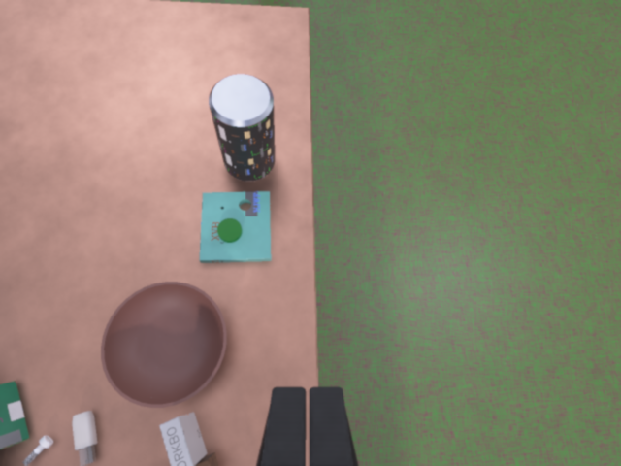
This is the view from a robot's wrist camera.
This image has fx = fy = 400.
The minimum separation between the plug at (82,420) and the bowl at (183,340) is 42 mm.
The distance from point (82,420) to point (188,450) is 127 mm.
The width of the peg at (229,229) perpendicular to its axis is 28 mm.
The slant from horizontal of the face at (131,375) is 46°.
